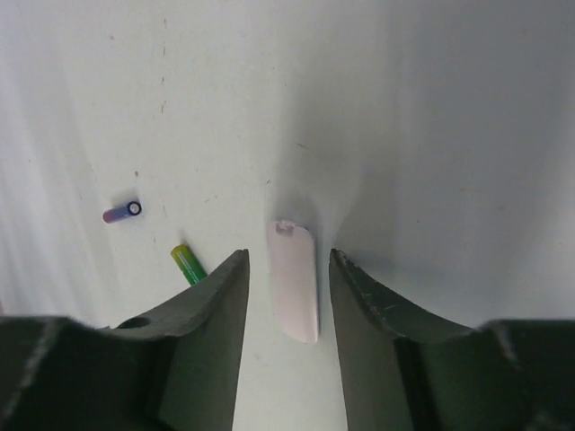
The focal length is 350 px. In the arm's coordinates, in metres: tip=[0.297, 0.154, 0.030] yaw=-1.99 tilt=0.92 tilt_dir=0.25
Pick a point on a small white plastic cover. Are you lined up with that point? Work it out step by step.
Small white plastic cover: at (290, 241)
Spot straight below the gripper: (310, 248)
Error right in the picture ≈ -0.012 m
Error up in the picture ≈ 0.001 m
Picture right, in the arm's axes = (cos(yaw), sin(yaw)) = (cos(-1.99), sin(-1.99)) = (-0.407, -0.913)
Picture up, in the arm's axes = (-sin(yaw), cos(yaw)) = (0.913, -0.407)
Move = error right × picture right + error up × picture up = -0.012 × (-0.407, -0.913) + 0.001 × (0.913, -0.407) = (0.006, 0.011) m
Goal = tip + move = (0.297, 0.154) + (0.006, 0.011) = (0.303, 0.165) m
Distance to move = √(0.006² + 0.011²) = 0.013 m
Lined up (within 0.02 m)? 0.013 < 0.02, so yes
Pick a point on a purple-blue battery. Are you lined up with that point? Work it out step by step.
Purple-blue battery: at (132, 208)
Spot straight below the gripper: (310, 248)
Error right in the picture ≈ -0.146 m
Error up in the picture ≈ 0.004 m
Picture right, in the arm's axes = (cos(yaw), sin(yaw)) = (cos(-1.99), sin(-1.99)) = (-0.407, -0.913)
Picture up, in the arm's axes = (-sin(yaw), cos(yaw)) = (0.913, -0.407)
Move = error right × picture right + error up × picture up = -0.146 × (-0.407, -0.913) + 0.004 × (0.913, -0.407) = (0.063, 0.132) m
Goal = tip + move = (0.297, 0.154) + (0.063, 0.132) = (0.360, 0.286) m
Distance to move = √(0.063² + 0.132²) = 0.146 m
Lined up (within 0.02 m)? 0.146 ≥ 0.02, so no
